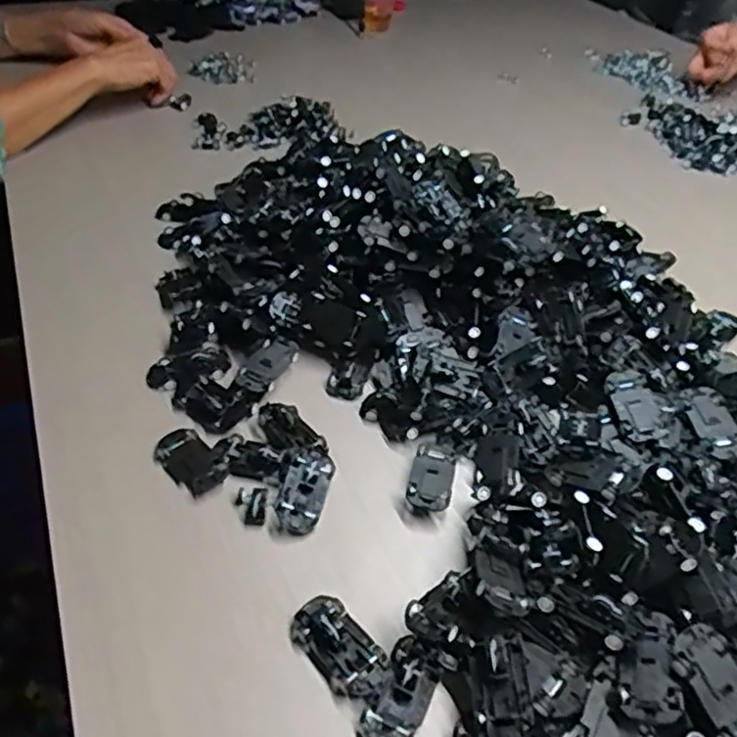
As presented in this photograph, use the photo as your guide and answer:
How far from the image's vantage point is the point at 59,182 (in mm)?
901

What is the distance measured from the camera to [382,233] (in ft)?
1.861

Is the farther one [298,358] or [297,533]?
[298,358]

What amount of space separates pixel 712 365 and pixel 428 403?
0.821 feet

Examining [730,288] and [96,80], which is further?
[96,80]

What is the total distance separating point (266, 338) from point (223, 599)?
0.220 metres

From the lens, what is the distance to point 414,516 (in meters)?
0.462

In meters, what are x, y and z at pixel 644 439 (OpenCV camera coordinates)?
(0.196, 0.051, 0.480)

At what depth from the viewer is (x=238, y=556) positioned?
17.20 inches

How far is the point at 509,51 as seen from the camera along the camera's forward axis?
1179mm

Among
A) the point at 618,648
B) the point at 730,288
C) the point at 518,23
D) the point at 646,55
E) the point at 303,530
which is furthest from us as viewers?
the point at 518,23

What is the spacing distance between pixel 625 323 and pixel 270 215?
0.330 meters

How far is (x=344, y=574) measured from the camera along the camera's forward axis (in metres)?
0.425

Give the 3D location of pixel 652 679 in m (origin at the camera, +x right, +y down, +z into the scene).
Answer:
(0.148, 0.162, 0.350)

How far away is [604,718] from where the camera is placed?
1.144 feet

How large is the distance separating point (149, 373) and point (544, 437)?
1.041ft

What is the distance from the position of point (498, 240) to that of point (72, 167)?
25.47 inches

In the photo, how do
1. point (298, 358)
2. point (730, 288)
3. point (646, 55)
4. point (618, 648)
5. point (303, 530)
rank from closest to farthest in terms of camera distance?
point (618, 648), point (303, 530), point (298, 358), point (730, 288), point (646, 55)

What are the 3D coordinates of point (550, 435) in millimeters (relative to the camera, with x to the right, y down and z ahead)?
(132, 48, 489)

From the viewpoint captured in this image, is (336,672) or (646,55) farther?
(646,55)

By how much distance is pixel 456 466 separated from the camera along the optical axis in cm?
48.6

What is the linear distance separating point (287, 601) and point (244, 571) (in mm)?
37

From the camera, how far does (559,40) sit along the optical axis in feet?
3.927
